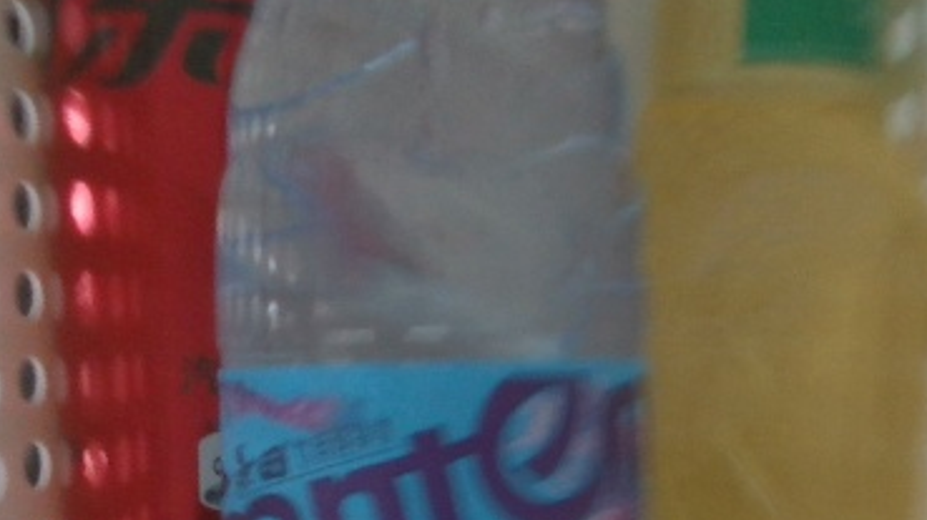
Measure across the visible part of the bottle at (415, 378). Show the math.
Physical size ≈ 6.0 cm
Endpoints: (222, 380), (639, 377)
Size in pixels = √((639 - 222)² + (380 - 377)²) = 417 px
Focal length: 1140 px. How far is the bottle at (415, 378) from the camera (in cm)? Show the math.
Distance from the camera = focal length · physical size / size in pixels = 1140 · 6.0 / 417 = 16.4 cm
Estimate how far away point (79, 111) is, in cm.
20.8
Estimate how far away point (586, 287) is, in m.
0.163
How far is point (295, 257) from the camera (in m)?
0.160
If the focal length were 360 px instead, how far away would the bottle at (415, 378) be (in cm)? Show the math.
Distance from the camera = focal length · physical size / size in pixels = 360 · 6.0 / 417 = 5.2 cm
